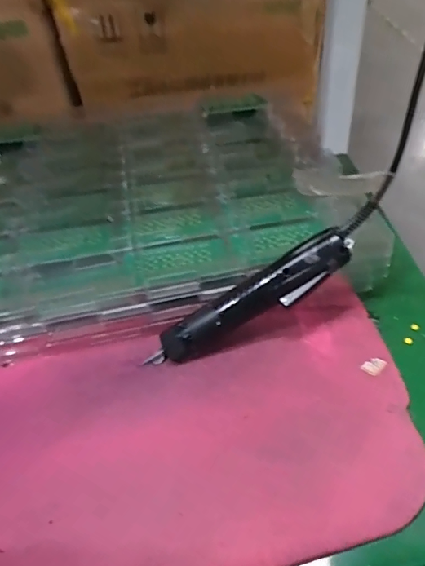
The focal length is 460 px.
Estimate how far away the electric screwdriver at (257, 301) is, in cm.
43.8
